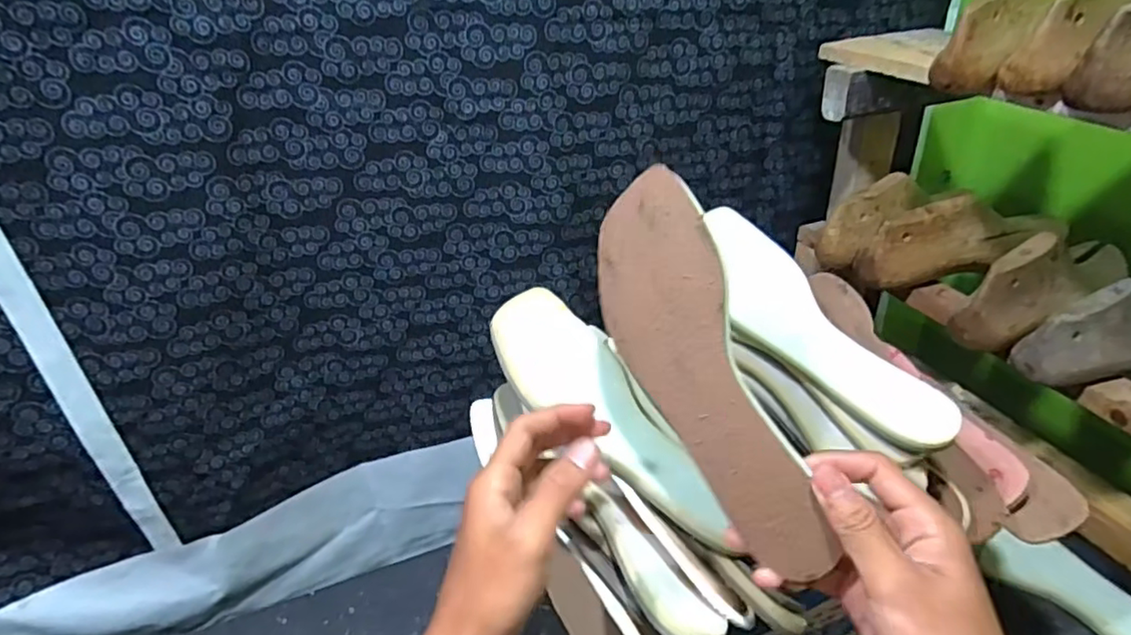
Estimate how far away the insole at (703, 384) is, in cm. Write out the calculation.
Endpoints: (627, 187), (790, 582)
True size ~ 24.8 cm
Size in pixels = sqrt((790 - 627)**2 + (582 - 187)**2) = 427 px
Focal length ~ 630 px
Distance = focal length * true size / size in pixels = 630 * 24.8 / 427 = 36.6 cm
